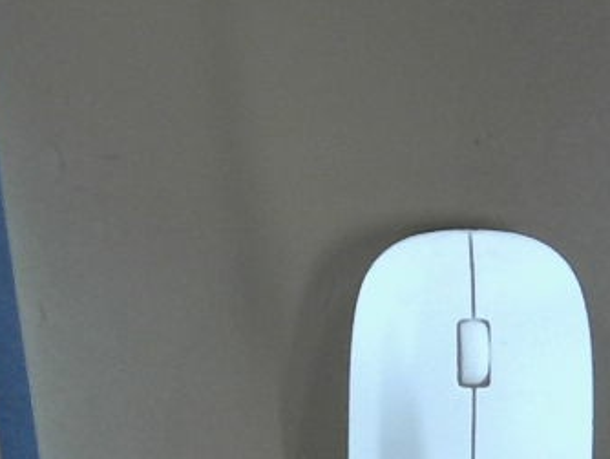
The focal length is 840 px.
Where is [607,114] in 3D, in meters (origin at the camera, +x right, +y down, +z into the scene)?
(0.073, -0.028, 0.202)

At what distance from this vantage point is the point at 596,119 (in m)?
0.20

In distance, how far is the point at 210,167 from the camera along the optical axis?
21.0cm

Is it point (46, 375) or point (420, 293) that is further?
point (46, 375)

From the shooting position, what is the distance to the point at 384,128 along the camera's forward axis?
0.676ft

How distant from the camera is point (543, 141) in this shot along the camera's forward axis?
0.669 ft

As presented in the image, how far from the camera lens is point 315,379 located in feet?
0.70

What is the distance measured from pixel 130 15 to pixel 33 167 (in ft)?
0.14

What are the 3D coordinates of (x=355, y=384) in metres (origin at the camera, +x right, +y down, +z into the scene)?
(0.012, 0.036, 0.195)

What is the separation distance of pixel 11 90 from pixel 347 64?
8.0 centimetres

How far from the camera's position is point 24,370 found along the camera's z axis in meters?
0.22

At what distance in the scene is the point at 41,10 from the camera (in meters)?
0.21

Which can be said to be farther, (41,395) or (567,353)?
(41,395)

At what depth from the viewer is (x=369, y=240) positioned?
20.9cm

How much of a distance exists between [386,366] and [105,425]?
0.08 m

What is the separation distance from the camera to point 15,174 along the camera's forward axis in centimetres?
21.3

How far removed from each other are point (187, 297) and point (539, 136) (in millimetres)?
96

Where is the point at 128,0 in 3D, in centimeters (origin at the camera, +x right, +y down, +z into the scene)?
(-4.1, -5.3, 20.6)

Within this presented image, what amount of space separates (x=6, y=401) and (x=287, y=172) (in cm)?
9.4

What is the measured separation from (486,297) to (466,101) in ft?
0.15
